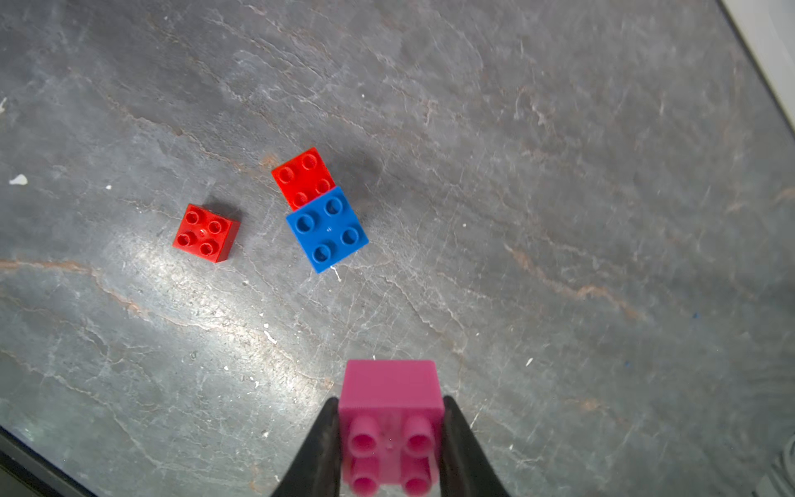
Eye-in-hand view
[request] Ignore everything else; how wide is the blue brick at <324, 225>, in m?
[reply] 0.031m
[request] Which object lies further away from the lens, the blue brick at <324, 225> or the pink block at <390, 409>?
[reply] the blue brick
